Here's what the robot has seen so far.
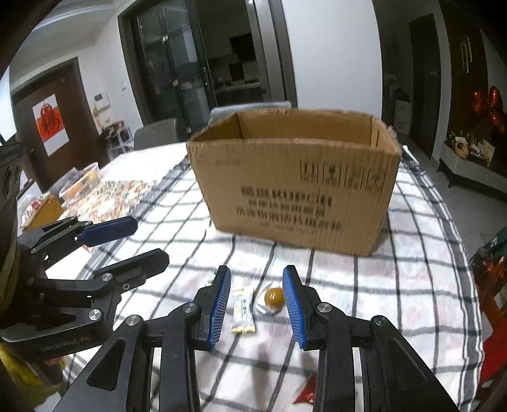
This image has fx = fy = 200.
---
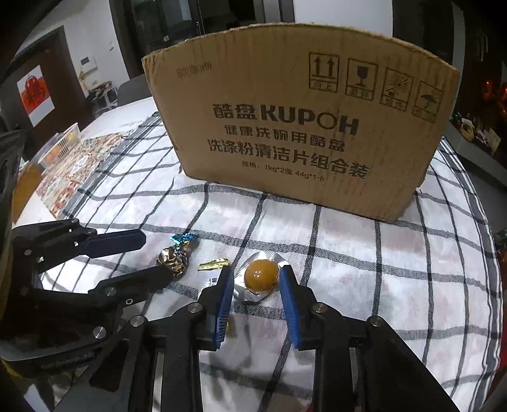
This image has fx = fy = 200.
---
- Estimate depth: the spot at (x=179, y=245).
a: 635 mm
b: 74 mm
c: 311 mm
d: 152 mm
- d
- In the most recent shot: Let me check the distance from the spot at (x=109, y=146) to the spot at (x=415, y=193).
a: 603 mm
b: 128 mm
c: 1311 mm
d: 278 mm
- a
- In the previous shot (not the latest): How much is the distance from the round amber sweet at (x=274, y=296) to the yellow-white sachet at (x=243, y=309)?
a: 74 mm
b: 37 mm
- b
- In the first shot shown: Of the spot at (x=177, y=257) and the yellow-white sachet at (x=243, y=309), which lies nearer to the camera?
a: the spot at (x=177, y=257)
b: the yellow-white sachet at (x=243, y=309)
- b
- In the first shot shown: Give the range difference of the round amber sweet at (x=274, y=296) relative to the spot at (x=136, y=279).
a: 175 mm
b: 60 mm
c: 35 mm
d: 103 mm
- d
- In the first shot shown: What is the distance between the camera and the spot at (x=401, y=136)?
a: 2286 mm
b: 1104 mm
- a
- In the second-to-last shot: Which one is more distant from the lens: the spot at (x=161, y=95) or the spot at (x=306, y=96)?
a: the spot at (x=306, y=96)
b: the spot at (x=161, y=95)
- b
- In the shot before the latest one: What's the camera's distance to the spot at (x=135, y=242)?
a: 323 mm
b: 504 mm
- a
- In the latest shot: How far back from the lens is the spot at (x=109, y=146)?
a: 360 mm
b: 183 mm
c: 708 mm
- a
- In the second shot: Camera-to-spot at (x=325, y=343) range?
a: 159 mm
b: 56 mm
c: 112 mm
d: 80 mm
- b
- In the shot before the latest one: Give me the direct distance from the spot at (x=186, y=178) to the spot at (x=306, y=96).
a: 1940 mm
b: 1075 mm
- b
